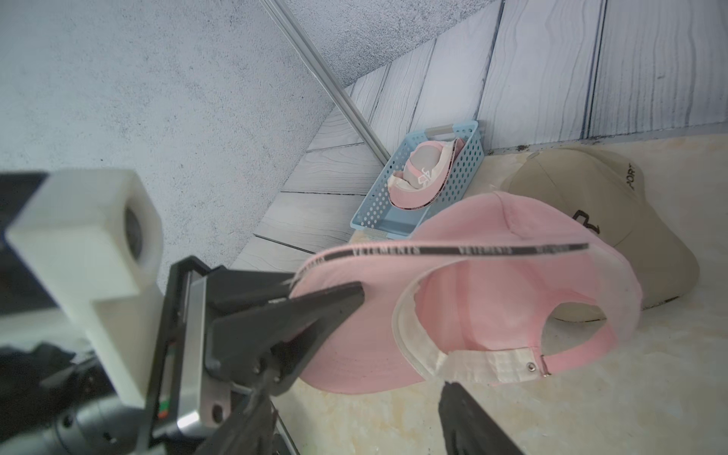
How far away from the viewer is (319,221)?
0.74 meters

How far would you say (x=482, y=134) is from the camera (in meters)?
0.55

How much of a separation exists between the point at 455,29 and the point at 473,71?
7.5cm

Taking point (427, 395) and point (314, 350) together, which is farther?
point (427, 395)

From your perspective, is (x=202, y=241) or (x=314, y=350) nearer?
(x=314, y=350)

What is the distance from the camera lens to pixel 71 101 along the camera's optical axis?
0.42 meters

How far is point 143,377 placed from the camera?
0.348ft

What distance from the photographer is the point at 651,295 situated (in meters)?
0.28

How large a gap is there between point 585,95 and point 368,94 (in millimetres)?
454

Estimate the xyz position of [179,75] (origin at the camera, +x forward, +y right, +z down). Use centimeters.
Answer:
(50.5, -35.6, -30.9)

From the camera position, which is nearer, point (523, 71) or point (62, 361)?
point (62, 361)

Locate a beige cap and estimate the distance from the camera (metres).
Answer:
(583, 185), 0.316 metres

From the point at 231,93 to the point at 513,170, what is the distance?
24.46 inches

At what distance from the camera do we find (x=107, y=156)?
0.46 m

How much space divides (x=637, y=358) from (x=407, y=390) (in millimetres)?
285

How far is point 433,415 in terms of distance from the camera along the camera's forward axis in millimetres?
373

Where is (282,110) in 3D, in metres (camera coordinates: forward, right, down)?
(0.641, -0.192, -0.309)

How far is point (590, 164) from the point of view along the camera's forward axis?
0.32 meters
